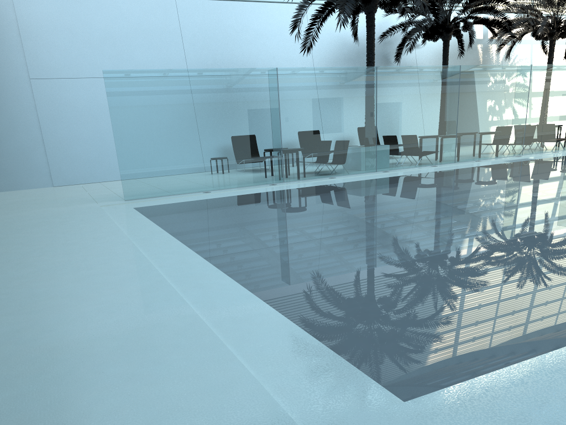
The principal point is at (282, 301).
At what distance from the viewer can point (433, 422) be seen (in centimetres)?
225

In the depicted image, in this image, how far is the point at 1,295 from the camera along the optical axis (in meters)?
4.49

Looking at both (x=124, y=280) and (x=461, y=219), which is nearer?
(x=124, y=280)

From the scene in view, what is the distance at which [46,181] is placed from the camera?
15264 millimetres

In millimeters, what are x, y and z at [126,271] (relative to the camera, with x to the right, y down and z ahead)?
(-1637, -322, 5036)

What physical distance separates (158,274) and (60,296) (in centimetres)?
93

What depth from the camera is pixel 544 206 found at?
23.8ft

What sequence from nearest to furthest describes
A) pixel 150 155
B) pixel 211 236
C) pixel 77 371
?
pixel 77 371 → pixel 211 236 → pixel 150 155

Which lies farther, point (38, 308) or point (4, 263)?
point (4, 263)

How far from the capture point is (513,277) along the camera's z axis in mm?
4202

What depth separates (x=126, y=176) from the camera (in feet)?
34.8

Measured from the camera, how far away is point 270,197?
1006 cm

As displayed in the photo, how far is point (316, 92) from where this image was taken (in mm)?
11942

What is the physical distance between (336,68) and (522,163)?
5.90 m

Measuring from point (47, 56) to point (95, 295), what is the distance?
1425 centimetres

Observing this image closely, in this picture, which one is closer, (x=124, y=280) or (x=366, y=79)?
(x=124, y=280)

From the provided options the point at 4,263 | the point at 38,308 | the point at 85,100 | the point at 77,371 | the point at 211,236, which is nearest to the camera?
the point at 77,371

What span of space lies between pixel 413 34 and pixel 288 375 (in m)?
18.2

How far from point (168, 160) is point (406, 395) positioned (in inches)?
382

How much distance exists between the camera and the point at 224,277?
15.6 feet

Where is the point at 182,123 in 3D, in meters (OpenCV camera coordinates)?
(-2.25, -4.00, 10.80)

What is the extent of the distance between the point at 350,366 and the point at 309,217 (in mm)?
5079

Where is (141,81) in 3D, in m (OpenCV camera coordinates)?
(-2.99, -4.68, 10.20)
